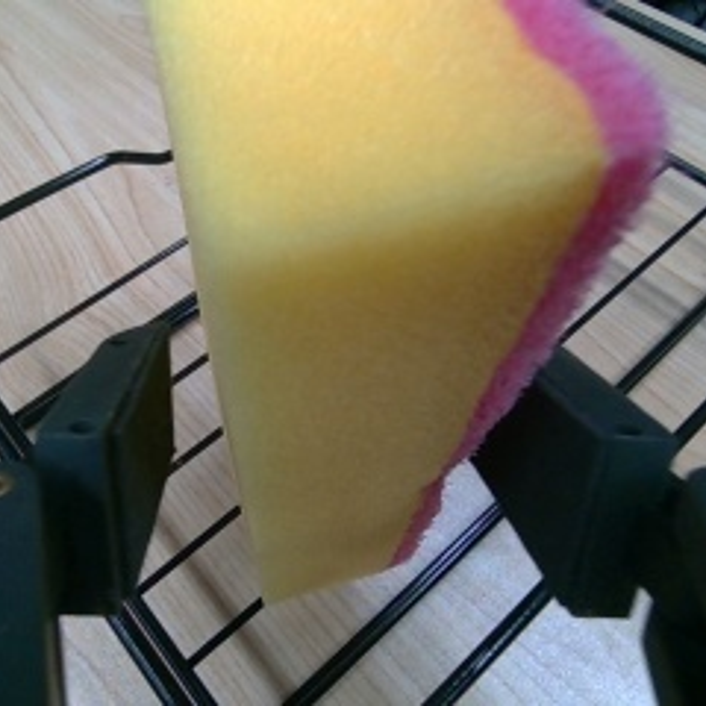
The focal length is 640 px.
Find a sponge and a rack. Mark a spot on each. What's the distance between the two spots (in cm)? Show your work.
Sponge: at (419, 139), depth ≈ 3.6 cm
Rack: at (7, 375), depth ≈ 19.7 cm
Difference in the image plane ≈ 9.2 cm
Depth difference = 19.7 - 3.6 = 16.1 cm
Distance = √(difference in the image plane² + depth difference²) = √(9.2² + 16.1²) = 18.5 cm
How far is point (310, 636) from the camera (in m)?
0.154
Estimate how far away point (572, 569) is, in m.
0.078
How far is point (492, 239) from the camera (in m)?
0.039
